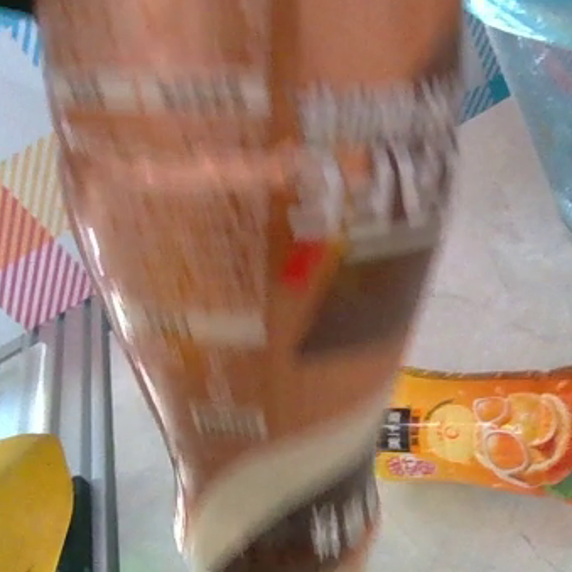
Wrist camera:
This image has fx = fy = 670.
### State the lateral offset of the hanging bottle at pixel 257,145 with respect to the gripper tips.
left: 0.011 m

